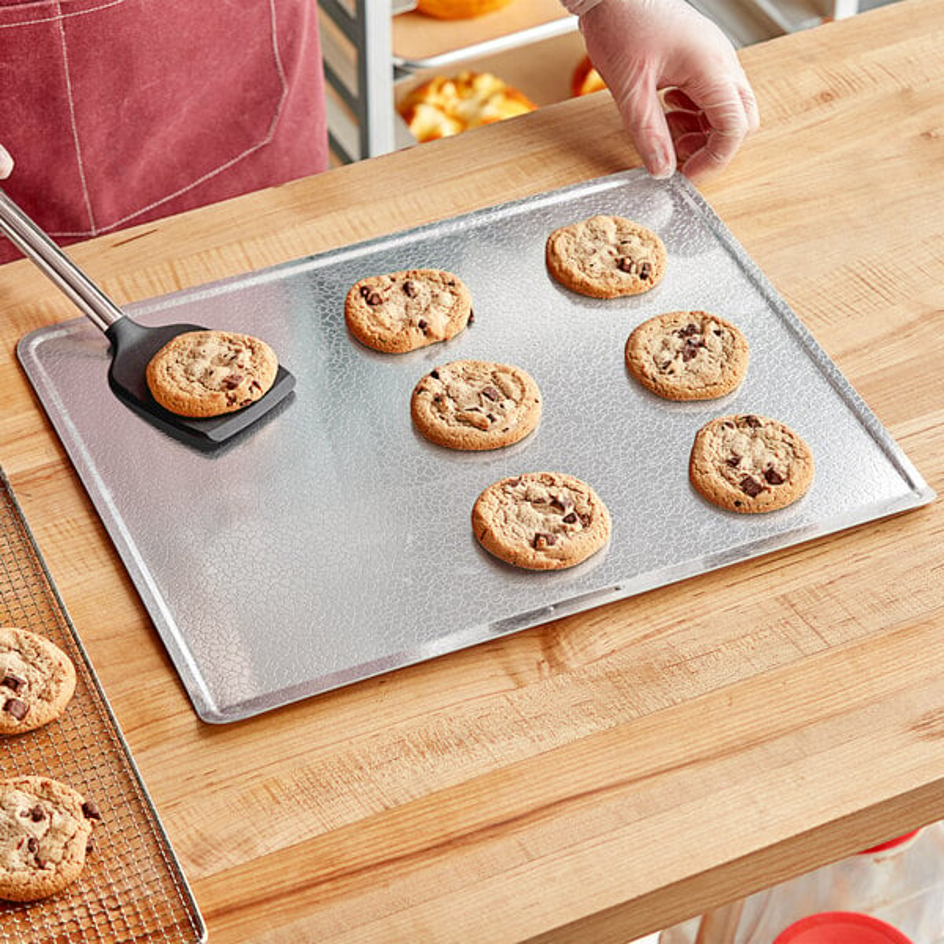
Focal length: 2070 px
**How far apart are pixel [826, 117] and the black spatula blade @ [145, 405] in real space, point to point?
(A) 0.5 m
(B) 0.4 m
(C) 0.2 m**
A

**between pixel [13, 461] and pixel [826, 117] which is further from camera
(A) pixel [13, 461]
(B) pixel [826, 117]**
B

**Need the closer of pixel [877, 277] and pixel [46, 722] to the camera.
(A) pixel [46, 722]
(B) pixel [877, 277]**
A

**Could you tell me how far apart pixel [13, 461] and the chocolate chip cookie @ [542, 521] really are?
(A) 0.6 m
(B) 0.3 m**
B

**what is distance of the chocolate chip cookie @ [542, 521] to the camera
(A) 0.7 m
(B) 1.2 m**
B

**Range to the black spatula blade?
(A) 12.6 m
(B) 2.7 m
(C) 1.2 m
(D) 5.8 m**
C

**Pixel [46, 722] and pixel [877, 277]: distance?
(A) 0.6 m
(B) 0.4 m**
A

